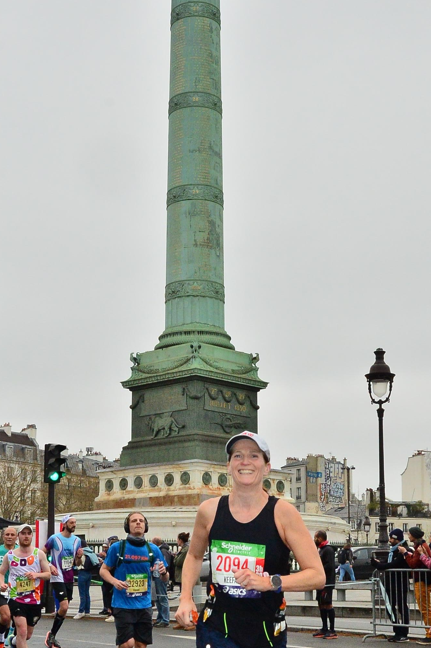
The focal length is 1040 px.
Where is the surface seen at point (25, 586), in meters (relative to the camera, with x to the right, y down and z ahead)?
(-2.08, 2.87, 11.20)

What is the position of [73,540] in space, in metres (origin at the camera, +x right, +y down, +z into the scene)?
(-2.15, 3.29, 15.66)

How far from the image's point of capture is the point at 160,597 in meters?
19.8

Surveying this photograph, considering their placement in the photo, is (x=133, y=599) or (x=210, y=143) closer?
(x=133, y=599)

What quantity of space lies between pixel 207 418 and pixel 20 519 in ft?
89.1

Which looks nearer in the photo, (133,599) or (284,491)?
(133,599)

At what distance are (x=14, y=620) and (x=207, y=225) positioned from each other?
3190 cm

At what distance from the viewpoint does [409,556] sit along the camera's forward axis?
1713 centimetres

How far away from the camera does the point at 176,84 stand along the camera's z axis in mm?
43670

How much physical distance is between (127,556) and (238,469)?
5.73 meters

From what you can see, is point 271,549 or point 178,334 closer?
point 271,549

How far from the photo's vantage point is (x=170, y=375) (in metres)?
40.1

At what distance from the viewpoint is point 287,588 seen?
427 cm

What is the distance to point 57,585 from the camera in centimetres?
1443

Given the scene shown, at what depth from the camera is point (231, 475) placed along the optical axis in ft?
15.6

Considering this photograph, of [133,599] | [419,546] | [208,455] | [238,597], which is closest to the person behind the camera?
[238,597]

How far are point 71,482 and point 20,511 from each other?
921 centimetres

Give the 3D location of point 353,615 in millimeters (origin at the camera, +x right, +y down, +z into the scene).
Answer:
(2955, 6258, 22162)

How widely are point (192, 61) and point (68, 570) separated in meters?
31.4

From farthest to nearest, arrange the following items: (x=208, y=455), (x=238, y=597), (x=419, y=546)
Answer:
(x=208, y=455) → (x=419, y=546) → (x=238, y=597)

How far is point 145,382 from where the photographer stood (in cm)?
4133

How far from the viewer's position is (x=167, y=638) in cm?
1685

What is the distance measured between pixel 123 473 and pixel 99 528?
3388 mm
